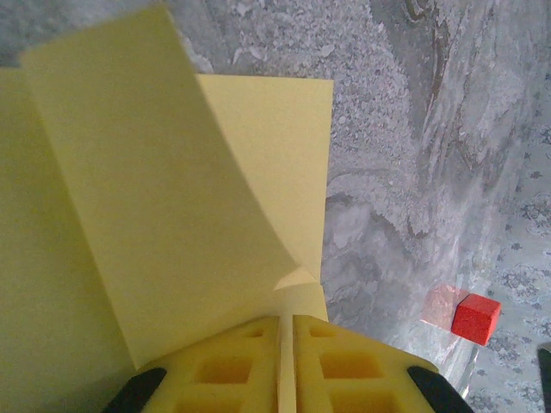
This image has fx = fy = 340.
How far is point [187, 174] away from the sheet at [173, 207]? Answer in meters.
0.007 meters
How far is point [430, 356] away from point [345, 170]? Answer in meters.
0.246 meters
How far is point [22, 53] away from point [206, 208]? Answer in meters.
0.037 meters
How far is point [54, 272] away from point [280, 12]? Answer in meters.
0.066 meters
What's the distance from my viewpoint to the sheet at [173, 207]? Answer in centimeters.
6.3 centimeters
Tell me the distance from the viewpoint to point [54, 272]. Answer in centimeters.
5.0 centimeters
